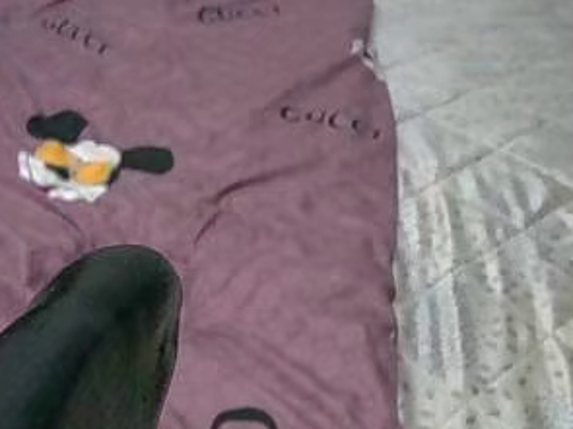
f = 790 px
depth from camera for the surface at (148, 412)
[m] Roughly is fine. Tell me briefly.
About 0.10 meters.
The surface at (480, 208): less than 0.3 meters from camera? Return a boolean.
False
Tell me how far into the scene the surface at (459, 330) sits, measured from the camera. [m] Roughly is fine. Tell me briefly.
Looks like 0.57 meters.
How far into the scene is the surface at (35, 245), counting from the camera? [m] Roughly is fine. Tell me briefly.
Somewhere near 0.61 meters.
Need depth of the surface at (507, 123) from the camera. [m] Roughly is fine. Tell me briefly.
Maybe 0.82 meters.
The surface at (20, 125) is less than 1.4 meters from camera, true? Return a boolean.
True
